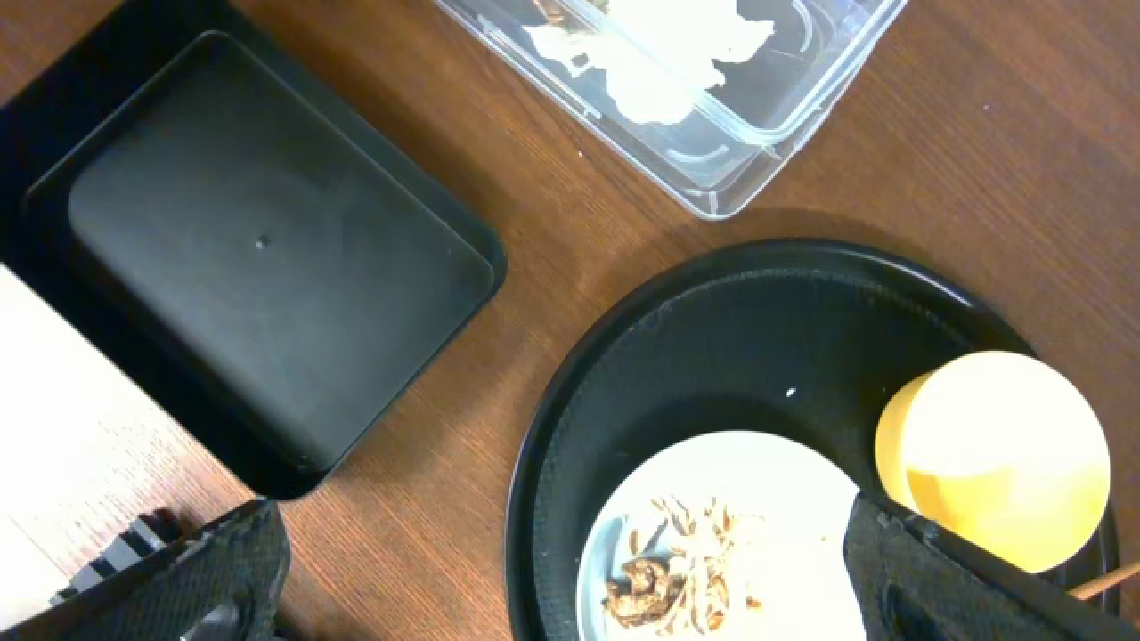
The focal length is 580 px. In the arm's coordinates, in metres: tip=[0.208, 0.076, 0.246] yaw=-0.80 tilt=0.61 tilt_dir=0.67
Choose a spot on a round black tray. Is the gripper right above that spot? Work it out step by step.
Round black tray: pixel (773, 337)
Spot straight below the gripper: (538, 442)
Offset right in the image: about 0.147 m
Offset up in the image: about 0.065 m
Image right, in the arm's axes = (cos(yaw), sin(yaw)) = (cos(-0.80), sin(-0.80)) = (0.697, -0.717)
Image up, in the arm's axes = (-sin(yaw), cos(yaw)) = (0.717, 0.697)
Move = offset right * image right + offset up * image up = 0.147 * (0.697, -0.717) + 0.065 * (0.717, 0.697) = (0.149, -0.060) m
Target = tip + move = (0.208, 0.076) + (0.149, -0.060) = (0.357, 0.016) m
Length of the move = sqrt(0.149^2 + (-0.060)^2) = 0.161 m
Lined up (within 0.02 m)? 0.161 >= 0.02, so no
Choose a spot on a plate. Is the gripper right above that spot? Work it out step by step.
Plate: pixel (750, 469)
Spot straight below the gripper: (538, 442)
Offset right in the image: about 0.126 m
Offset up in the image: about -0.015 m
Image right, in the arm's axes = (cos(yaw), sin(yaw)) = (cos(-0.80), sin(-0.80)) = (0.697, -0.717)
Image up, in the arm's axes = (-sin(yaw), cos(yaw)) = (0.717, 0.697)
Move = offset right * image right + offset up * image up = 0.126 * (0.697, -0.717) + (-0.015) * (0.717, 0.697) = (0.077, -0.101) m
Target = tip + move = (0.208, 0.076) + (0.077, -0.101) = (0.285, -0.025) m
Length of the move = sqrt(0.077^2 + (-0.101)^2) = 0.127 m
Lined up (within 0.02 m)? 0.127 >= 0.02, so no
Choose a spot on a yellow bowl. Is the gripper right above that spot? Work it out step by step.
Yellow bowl: pixel (991, 447)
Spot straight below the gripper: (538, 442)
Offset right in the image: about 0.278 m
Offset up in the image: about -0.002 m
Image right, in the arm's axes = (cos(yaw), sin(yaw)) = (cos(-0.80), sin(-0.80)) = (0.697, -0.717)
Image up, in the arm's axes = (-sin(yaw), cos(yaw)) = (0.717, 0.697)
Move = offset right * image right + offset up * image up = 0.278 * (0.697, -0.717) + (-0.002) * (0.717, 0.697) = (0.192, -0.201) m
Target = tip + move = (0.208, 0.076) + (0.192, -0.201) = (0.400, -0.125) m
Length of the move = sqrt(0.192^2 + (-0.201)^2) = 0.278 m
Lined up (within 0.02 m)? 0.278 >= 0.02, so no
